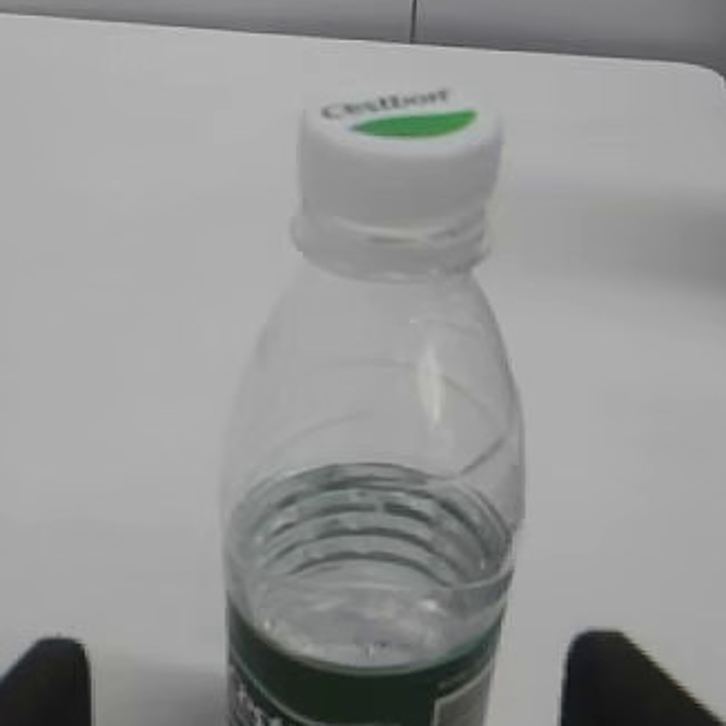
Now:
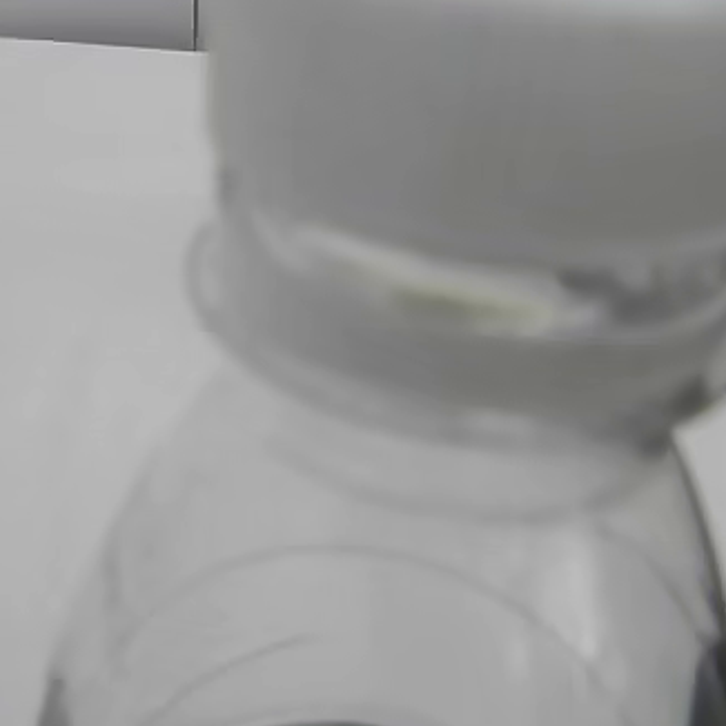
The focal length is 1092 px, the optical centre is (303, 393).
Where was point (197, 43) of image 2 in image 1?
[413, 33]
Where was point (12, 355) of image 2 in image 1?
[243, 282]
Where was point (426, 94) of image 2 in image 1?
[606, 83]
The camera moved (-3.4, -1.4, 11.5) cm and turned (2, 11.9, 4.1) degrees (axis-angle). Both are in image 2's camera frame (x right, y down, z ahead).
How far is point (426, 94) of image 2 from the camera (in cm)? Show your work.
Same point in image 1: (606, 83)
Lens distortion: small
Corrected for the turn = (606, 83) rotated by (-2, -11.9, -4.1) degrees = (350, 121)
Disparity in x = 350 - 426 = -76 px
Pixels from centre = 350 - 303 = 47 px
Depth = (focal length · move right - pixels from centre · move ahead) / disparity = (1092 · (-3.4) - 47 · 11.5) / (-76) = (-3712.8 - 540.5) / (-76) = -4253.3 / (-76) = 56.0 cm
